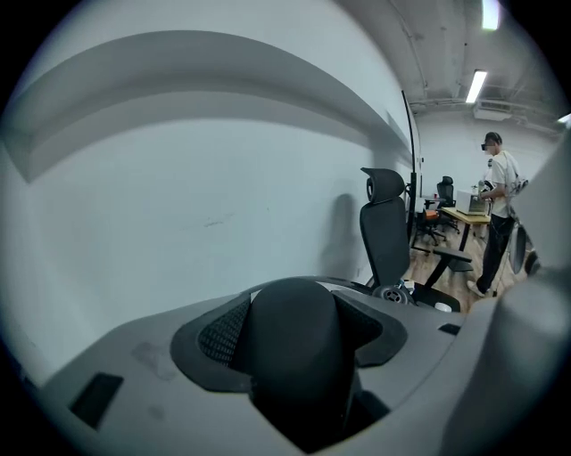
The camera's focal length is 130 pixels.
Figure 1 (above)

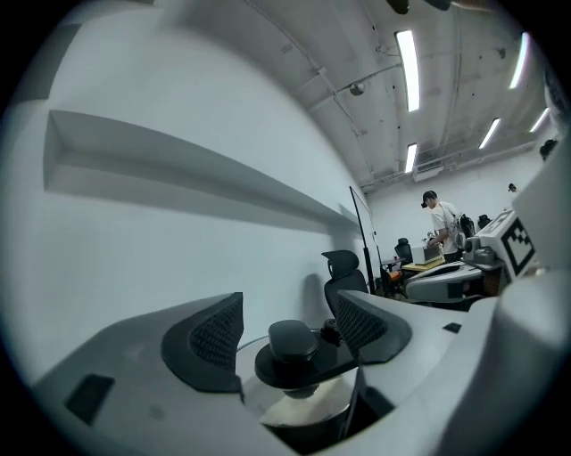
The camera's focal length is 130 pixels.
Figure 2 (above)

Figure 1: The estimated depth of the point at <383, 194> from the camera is twenty inches.
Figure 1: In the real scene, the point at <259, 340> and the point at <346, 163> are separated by thirty-one inches, point to point.
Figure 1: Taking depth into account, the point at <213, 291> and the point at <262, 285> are seven inches apart.
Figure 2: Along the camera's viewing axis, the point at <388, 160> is one hundred twelve inches out.
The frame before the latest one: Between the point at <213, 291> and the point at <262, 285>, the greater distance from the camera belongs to the point at <262, 285>.
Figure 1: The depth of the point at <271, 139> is fifteen inches.
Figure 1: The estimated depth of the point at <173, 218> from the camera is eleven inches.
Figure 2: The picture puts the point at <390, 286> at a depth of eighty-one inches.
